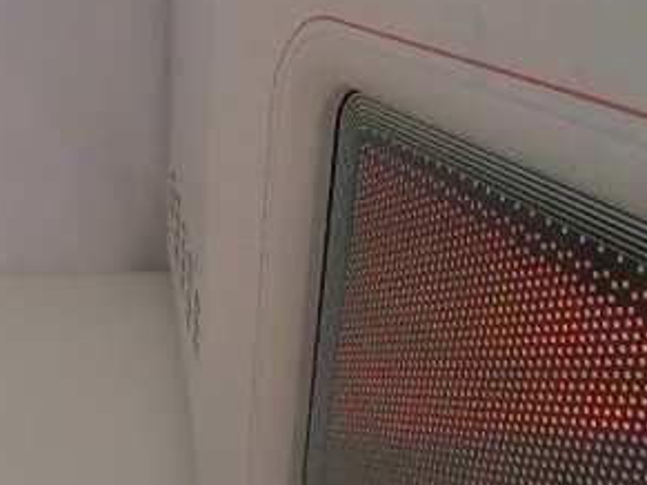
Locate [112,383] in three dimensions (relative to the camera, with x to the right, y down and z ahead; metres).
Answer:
(-0.110, 0.074, 0.451)

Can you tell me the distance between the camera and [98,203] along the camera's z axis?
1.787 ft

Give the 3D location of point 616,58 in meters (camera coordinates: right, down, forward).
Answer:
(0.043, -0.027, 0.136)

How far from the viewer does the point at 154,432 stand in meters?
0.419

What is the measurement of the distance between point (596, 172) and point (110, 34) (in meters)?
0.415

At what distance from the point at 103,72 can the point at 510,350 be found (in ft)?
1.301

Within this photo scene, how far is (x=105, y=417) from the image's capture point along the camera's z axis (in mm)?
424

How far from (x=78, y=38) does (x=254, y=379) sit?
29.9 cm

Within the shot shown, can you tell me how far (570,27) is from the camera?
143 mm

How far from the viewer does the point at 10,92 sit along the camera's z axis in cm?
50.7

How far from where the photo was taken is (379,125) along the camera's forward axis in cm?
21.1

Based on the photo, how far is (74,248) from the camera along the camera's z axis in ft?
1.810

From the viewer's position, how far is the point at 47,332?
0.488 meters

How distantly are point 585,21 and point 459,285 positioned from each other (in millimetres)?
66

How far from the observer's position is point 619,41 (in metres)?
0.135

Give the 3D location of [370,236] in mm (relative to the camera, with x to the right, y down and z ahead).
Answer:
(11, -1, 219)
